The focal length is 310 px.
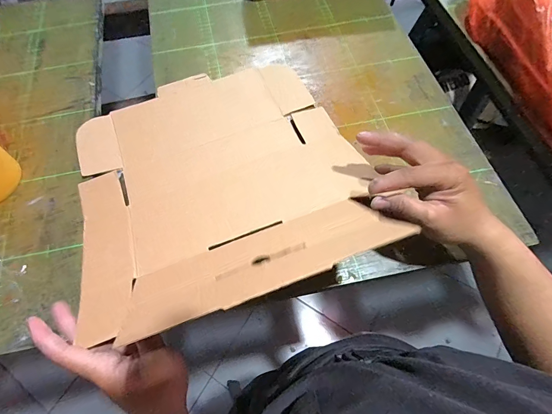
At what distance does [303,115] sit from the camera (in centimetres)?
42.3

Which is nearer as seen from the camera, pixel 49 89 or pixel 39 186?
pixel 39 186

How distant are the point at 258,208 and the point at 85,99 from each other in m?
0.31

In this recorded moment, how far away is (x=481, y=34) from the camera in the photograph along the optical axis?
49.2cm

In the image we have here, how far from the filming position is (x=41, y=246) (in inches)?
12.76

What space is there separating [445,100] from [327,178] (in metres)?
0.22

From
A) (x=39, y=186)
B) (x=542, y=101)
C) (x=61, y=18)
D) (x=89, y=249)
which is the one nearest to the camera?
(x=89, y=249)

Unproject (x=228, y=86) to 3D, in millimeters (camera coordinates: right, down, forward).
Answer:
(-71, -175, 449)

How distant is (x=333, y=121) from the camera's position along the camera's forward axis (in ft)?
1.39

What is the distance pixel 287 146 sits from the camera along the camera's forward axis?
0.40 m

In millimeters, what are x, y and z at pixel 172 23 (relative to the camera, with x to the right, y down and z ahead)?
(-171, -300, 497)

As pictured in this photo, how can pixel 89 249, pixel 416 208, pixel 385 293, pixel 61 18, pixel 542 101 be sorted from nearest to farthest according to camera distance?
pixel 416 208, pixel 89 249, pixel 542 101, pixel 61 18, pixel 385 293

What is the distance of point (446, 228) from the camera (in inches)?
11.15

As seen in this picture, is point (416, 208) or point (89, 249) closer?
point (416, 208)

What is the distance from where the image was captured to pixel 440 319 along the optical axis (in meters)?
1.01

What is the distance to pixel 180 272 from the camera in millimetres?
272

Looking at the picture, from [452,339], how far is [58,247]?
110.4 cm

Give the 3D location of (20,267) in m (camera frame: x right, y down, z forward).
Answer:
(-0.275, 0.065, 0.312)

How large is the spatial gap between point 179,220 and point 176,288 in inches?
4.08

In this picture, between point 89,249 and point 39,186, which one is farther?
point 39,186

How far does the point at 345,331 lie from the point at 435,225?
981mm

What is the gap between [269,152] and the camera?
0.39m

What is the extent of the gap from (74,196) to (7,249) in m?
0.09
